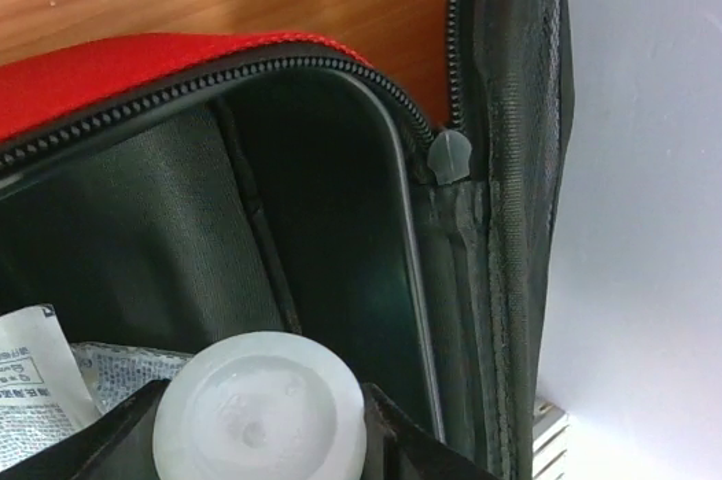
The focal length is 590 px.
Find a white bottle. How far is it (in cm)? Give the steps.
Pixel: (260, 439)
Edges: (154, 459), (363, 459)
Apparent size = 363 - 154 = 209 px
True size: about 4.3 cm
Distance = focal length * true size / apparent size = 590 * 4.3 / 209 = 12.1 cm
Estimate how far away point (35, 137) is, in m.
0.090
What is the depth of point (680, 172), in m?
0.292
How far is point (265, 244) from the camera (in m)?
0.216
